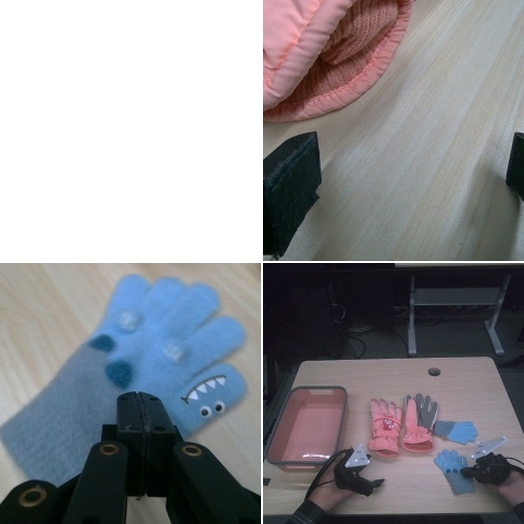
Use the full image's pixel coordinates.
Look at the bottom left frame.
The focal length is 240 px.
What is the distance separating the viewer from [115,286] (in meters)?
0.143

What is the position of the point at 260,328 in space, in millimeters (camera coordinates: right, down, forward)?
(69, -35, 132)

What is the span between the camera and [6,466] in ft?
0.367

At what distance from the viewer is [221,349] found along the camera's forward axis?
12.8cm

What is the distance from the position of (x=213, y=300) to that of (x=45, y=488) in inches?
5.12

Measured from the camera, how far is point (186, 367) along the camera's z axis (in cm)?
12.5

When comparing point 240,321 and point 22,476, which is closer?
point 22,476

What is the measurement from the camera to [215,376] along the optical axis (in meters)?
0.124

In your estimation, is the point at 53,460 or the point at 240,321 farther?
the point at 240,321

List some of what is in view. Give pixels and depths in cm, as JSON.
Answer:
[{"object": "light blue monster-face glove", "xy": [155, 355], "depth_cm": 12.8}]

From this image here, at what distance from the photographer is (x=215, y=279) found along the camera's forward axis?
142 millimetres

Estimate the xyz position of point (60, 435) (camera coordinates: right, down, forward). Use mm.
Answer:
(-30, 18, 98)

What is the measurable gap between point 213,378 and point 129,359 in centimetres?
4.4

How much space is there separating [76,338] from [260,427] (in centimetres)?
10.4

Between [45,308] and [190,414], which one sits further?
[45,308]

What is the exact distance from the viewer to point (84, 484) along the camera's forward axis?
2.18 inches

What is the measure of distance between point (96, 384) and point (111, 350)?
2.8 centimetres

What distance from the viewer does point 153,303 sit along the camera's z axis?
13.8 cm
